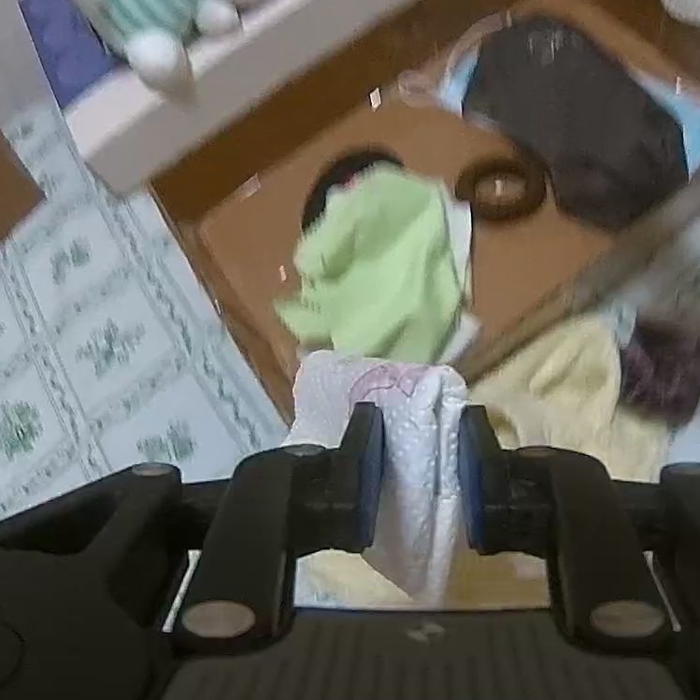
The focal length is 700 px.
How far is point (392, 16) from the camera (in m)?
0.435
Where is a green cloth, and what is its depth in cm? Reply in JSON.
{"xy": [382, 289], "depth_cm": 36.9}
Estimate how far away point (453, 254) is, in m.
0.390
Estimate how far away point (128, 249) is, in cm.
46.0
